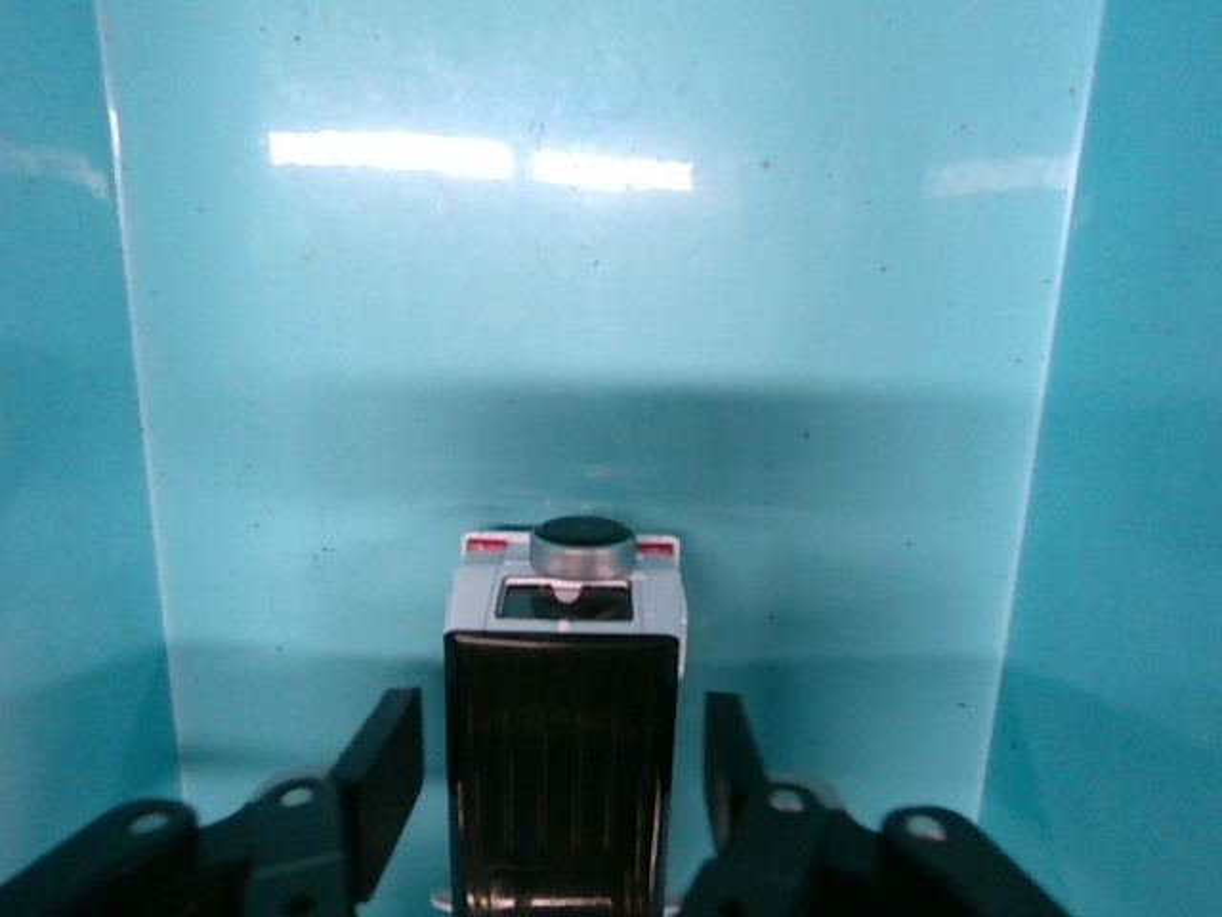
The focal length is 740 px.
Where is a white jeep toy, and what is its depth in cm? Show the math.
Pixel: (566, 746)
Edges: (447, 716), (676, 716)
Size in the image = 676 - 447 = 229 px
Actual size ≈ 4.3 cm
Distance = focal length * actual size / size in the image = 740 * 4.3 / 229 = 13.9 cm
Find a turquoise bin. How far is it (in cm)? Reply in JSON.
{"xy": [594, 287], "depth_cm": 17.4}
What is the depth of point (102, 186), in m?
0.16
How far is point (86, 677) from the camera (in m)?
0.16
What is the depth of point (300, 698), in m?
0.19
